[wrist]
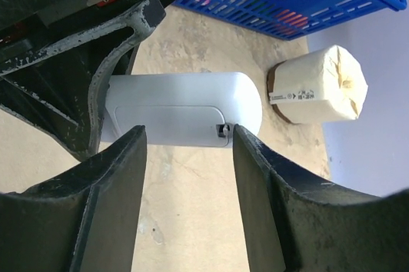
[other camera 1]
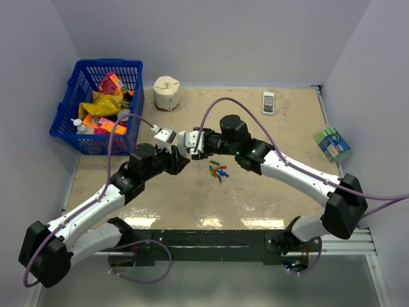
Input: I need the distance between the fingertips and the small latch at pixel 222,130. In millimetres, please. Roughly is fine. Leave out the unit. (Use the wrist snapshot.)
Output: 16
